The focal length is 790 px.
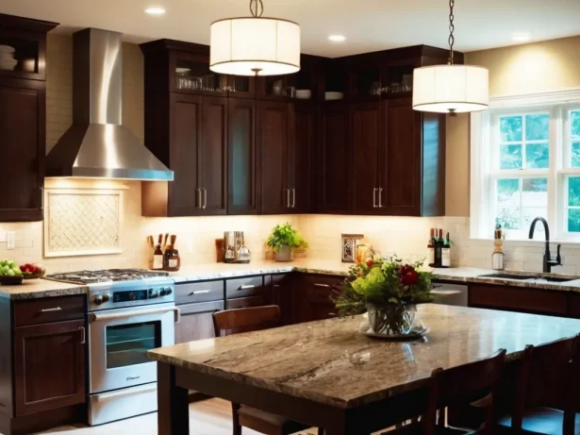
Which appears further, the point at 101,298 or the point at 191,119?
the point at 191,119

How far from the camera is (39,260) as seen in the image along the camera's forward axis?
5.74 m

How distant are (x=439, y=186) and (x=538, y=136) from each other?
0.87 meters

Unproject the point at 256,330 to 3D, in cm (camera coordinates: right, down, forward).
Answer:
(-17, 57, 397)

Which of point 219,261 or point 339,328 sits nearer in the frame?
point 339,328

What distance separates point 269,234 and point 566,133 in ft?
8.97

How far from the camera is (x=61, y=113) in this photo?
19.2ft

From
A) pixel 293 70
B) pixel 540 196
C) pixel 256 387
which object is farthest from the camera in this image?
pixel 540 196

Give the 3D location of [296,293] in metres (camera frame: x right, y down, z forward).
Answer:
(0.06, 0.64, 6.57)

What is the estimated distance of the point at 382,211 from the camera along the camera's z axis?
663cm

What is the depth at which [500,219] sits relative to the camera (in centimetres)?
642

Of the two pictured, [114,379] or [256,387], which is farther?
[114,379]

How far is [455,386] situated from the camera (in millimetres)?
2672

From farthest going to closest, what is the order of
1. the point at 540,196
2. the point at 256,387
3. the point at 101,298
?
the point at 540,196 → the point at 101,298 → the point at 256,387

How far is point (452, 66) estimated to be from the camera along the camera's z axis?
3543mm

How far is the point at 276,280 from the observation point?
6447 millimetres

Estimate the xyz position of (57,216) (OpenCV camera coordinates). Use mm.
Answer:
(-1709, -7, 5809)

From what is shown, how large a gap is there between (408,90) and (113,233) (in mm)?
2626

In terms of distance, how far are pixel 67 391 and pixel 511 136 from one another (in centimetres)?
389

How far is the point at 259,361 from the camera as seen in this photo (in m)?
2.97

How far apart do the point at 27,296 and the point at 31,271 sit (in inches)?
18.5

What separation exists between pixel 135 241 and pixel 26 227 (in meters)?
0.92

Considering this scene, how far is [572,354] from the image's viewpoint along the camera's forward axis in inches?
125
